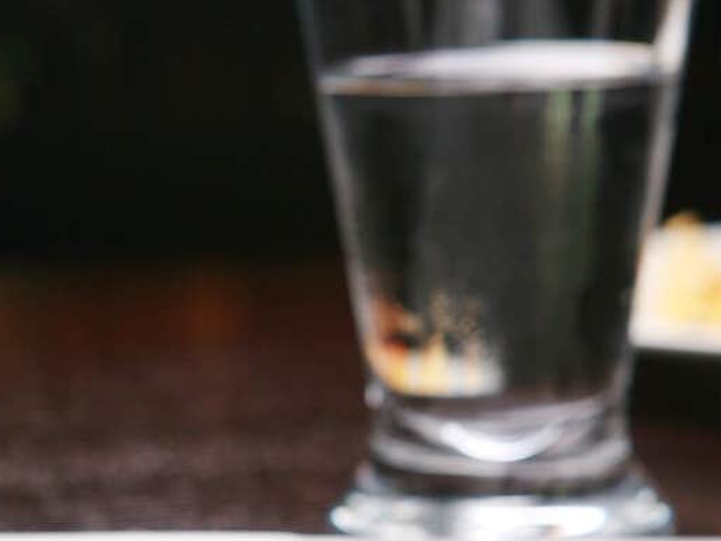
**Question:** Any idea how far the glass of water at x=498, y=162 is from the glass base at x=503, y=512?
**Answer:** 0.063m

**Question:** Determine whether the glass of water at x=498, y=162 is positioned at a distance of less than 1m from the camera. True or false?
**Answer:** True

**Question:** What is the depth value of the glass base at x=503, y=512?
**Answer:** 0.584m

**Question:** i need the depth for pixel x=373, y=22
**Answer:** 0.586m

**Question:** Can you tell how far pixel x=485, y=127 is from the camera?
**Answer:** 0.578m

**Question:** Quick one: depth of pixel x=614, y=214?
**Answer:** 0.589m

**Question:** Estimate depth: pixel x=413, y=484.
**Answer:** 0.596m

